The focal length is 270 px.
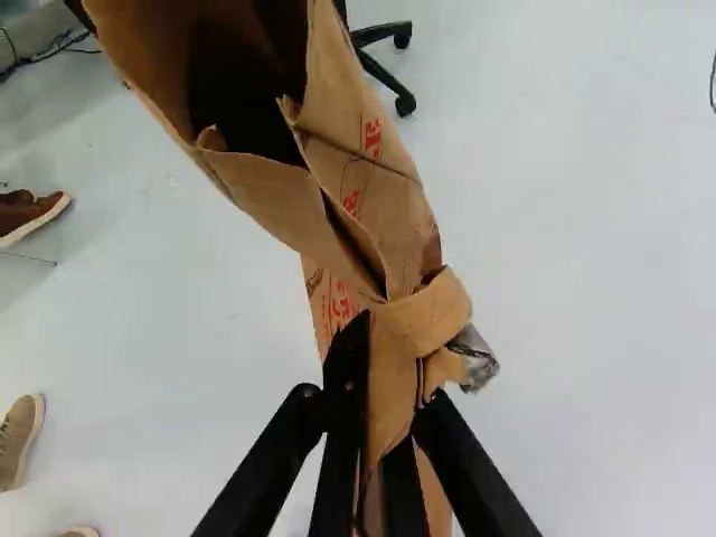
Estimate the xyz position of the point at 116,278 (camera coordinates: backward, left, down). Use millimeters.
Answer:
(-931, 891, -6)

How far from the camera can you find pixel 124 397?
0.845 meters

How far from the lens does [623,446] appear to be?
76.5cm

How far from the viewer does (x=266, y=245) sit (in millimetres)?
935

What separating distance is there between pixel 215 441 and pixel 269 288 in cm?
49.5

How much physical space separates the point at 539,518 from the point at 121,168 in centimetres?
185.4

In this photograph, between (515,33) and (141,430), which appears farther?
(515,33)

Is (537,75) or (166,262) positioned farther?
(537,75)

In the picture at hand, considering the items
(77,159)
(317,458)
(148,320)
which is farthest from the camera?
(77,159)

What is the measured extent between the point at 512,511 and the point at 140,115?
158.1 centimetres

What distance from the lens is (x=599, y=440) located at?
77.3cm

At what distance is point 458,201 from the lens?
950mm

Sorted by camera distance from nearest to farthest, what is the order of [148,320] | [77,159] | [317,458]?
1. [317,458]
2. [148,320]
3. [77,159]

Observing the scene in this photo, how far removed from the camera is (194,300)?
90.5 cm

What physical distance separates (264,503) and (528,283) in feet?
3.206

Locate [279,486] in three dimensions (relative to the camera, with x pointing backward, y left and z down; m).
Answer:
(-0.097, 0.033, 0.076)

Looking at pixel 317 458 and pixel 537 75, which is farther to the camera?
pixel 537 75

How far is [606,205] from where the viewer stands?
0.933 meters

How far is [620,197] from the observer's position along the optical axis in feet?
3.076

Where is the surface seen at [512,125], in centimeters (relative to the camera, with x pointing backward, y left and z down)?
(-101.2, -55.3, -58.9)

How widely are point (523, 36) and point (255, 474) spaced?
5.459 ft

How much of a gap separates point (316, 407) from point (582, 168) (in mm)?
1262

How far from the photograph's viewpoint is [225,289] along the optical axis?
90.9 centimetres
